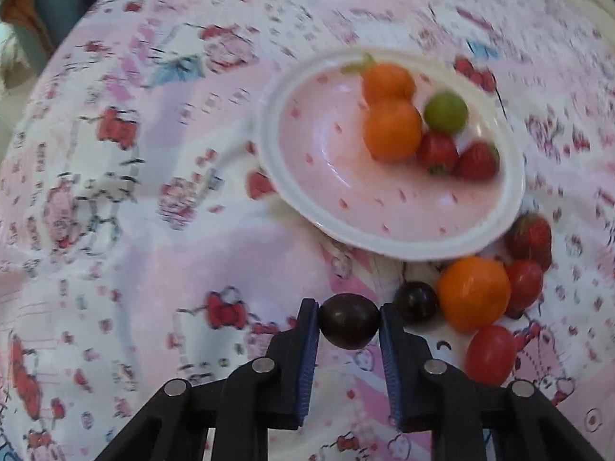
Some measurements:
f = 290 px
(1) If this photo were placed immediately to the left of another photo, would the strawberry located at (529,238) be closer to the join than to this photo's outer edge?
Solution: yes
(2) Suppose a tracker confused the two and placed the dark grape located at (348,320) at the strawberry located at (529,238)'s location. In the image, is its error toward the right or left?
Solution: right
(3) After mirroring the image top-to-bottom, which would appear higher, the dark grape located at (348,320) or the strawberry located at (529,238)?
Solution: the dark grape
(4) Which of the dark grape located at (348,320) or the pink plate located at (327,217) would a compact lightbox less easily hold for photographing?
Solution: the pink plate
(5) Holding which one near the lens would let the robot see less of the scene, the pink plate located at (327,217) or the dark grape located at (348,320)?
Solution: the pink plate
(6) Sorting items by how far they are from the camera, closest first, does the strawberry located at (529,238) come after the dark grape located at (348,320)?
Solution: yes
